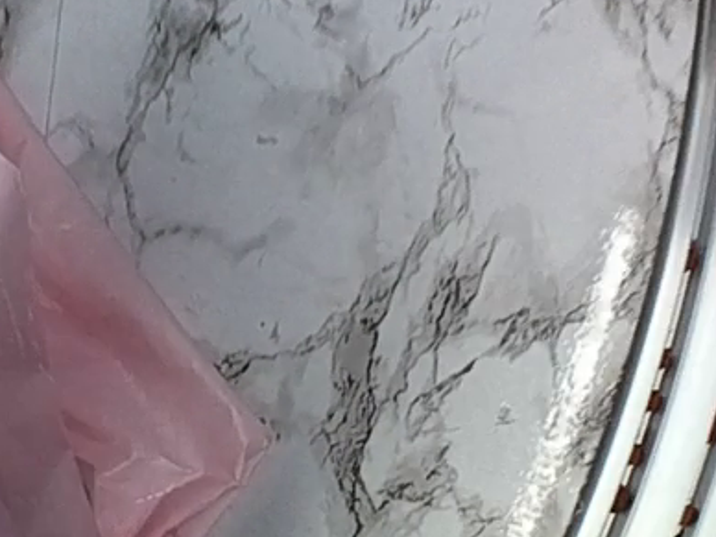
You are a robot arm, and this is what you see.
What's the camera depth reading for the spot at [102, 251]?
22 cm.
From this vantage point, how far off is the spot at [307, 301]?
21 cm.
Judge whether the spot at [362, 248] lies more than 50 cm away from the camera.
No.
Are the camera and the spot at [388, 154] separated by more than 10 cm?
Yes.
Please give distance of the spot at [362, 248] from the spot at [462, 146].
5 cm.
